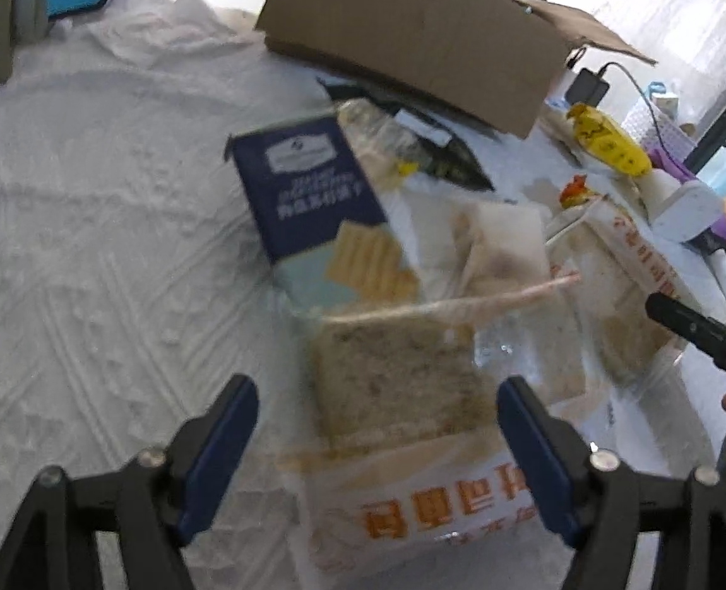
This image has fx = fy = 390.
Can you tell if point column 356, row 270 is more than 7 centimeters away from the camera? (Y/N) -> Y
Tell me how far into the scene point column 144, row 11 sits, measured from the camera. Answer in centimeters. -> 26.6 centimeters
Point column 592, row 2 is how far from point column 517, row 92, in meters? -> 0.435 meters
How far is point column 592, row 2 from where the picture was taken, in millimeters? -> 435 millimeters
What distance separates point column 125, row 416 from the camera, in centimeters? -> 11.2 centimeters
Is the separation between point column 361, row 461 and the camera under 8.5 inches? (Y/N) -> Y
